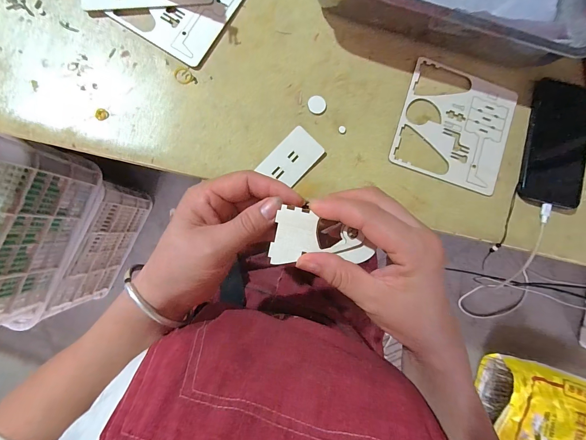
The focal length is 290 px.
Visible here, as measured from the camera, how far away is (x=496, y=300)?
1.119 meters

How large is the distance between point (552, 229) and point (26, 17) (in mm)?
695

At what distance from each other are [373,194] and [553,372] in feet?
4.440

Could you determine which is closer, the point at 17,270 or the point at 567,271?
the point at 17,270

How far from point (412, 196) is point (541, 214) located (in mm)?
171

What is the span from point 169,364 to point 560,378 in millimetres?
1454

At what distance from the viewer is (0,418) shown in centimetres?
23.9

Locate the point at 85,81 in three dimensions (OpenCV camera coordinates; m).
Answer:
(-0.239, -0.160, 0.329)

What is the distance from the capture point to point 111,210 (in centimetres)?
83.4

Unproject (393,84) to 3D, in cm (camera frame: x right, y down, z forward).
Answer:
(12.7, -17.1, 36.1)

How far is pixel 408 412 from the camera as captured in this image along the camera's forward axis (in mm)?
207

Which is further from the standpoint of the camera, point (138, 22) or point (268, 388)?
point (138, 22)

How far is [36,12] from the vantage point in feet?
1.084

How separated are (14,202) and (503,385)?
5.091 ft

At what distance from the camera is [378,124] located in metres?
0.357

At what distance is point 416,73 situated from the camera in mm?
365

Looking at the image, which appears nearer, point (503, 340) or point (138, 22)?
point (138, 22)

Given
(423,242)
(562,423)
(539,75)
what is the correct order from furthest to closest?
(562,423), (539,75), (423,242)

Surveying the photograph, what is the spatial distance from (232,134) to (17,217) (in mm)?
501

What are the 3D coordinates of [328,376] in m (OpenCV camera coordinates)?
(0.028, 0.120, 0.220)

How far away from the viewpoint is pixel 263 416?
189 mm

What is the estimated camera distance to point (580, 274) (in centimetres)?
110.8

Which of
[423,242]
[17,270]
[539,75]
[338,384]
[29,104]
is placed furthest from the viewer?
[17,270]
